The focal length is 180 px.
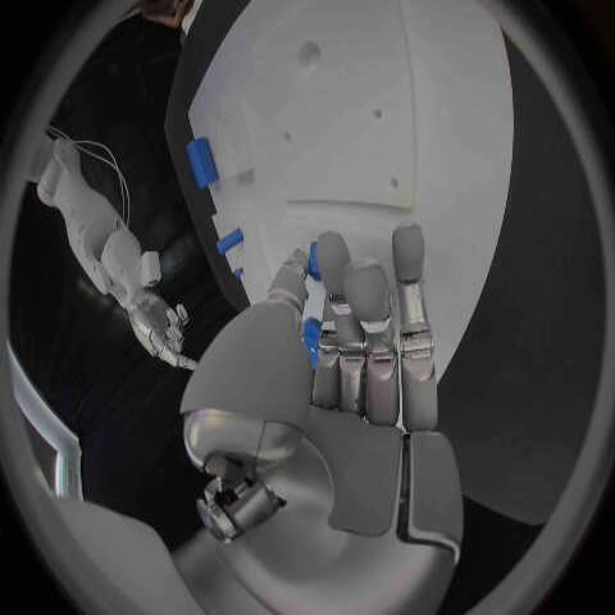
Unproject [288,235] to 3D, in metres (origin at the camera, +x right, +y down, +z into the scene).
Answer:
(-0.022, -0.058, 0.175)

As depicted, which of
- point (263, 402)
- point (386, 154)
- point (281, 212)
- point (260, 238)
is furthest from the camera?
point (260, 238)

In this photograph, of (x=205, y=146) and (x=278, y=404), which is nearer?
(x=278, y=404)

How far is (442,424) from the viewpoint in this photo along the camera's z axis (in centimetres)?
14.8

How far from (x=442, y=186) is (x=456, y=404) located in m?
0.155

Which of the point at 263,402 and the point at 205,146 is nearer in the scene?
the point at 263,402

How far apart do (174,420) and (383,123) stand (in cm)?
120.3

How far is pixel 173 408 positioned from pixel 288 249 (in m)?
1.129

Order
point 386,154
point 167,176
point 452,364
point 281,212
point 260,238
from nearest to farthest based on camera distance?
point 386,154 < point 452,364 < point 281,212 < point 260,238 < point 167,176

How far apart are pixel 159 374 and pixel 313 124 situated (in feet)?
4.914

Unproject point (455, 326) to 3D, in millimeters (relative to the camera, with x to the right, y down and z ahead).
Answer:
(99, 12, 95)

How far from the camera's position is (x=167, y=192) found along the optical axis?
19.73 inches

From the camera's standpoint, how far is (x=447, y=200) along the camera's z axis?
2.65 inches

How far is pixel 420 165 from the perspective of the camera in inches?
2.70

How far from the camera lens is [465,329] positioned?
0.297 ft

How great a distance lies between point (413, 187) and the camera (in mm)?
73

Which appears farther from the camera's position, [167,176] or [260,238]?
[167,176]

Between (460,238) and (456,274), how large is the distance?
1.8cm

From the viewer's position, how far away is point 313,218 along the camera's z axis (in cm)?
14.0

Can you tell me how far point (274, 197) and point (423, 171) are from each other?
13.5 cm

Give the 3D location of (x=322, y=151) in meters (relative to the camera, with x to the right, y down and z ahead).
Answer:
(0.008, -0.080, 0.098)

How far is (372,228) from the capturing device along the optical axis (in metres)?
0.108

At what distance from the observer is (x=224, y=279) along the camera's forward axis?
0.548 m
